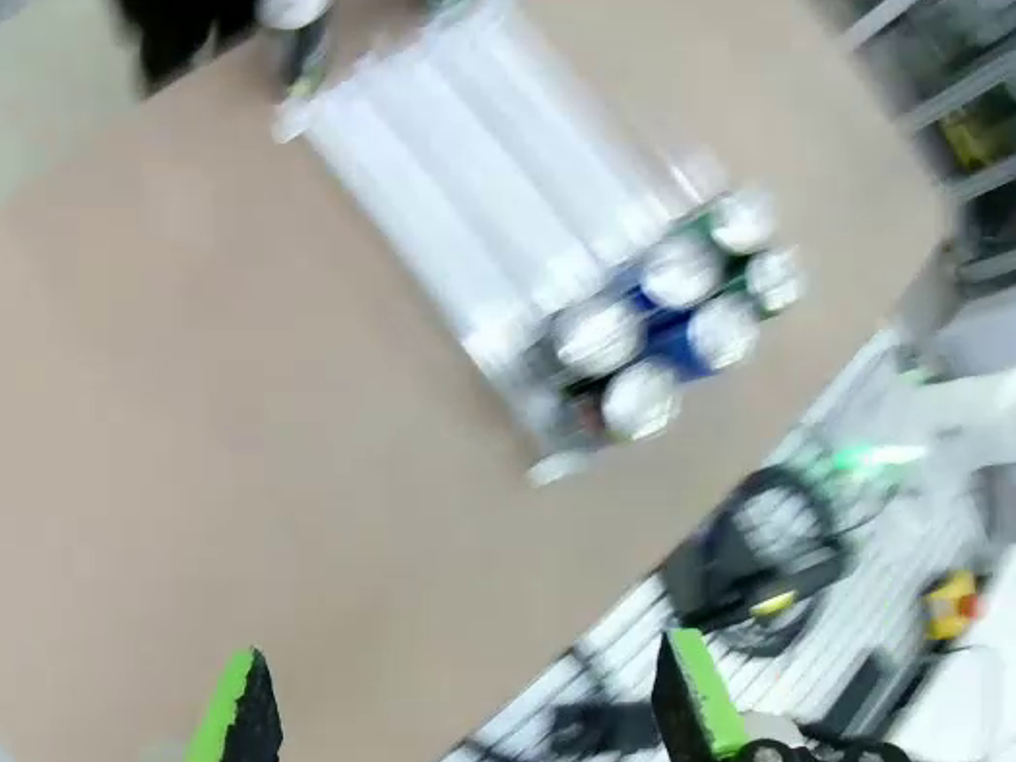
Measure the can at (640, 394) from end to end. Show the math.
Real span ≈ 5.3 cm
Endpoints: (640, 361), (640, 439)
Apparent span = 439 - 361 = 78 px
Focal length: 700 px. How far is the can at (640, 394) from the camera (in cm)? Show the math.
Depth = focal length × real span / apparent span = 700 × 5.3 / 78 = 47.6 cm
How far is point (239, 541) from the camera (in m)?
0.53
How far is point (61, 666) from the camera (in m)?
0.49
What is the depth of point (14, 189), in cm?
131.9
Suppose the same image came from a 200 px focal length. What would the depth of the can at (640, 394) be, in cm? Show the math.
Depth = focal length × real span / apparent span = 200 × 5.3 / 78 = 13.6 cm
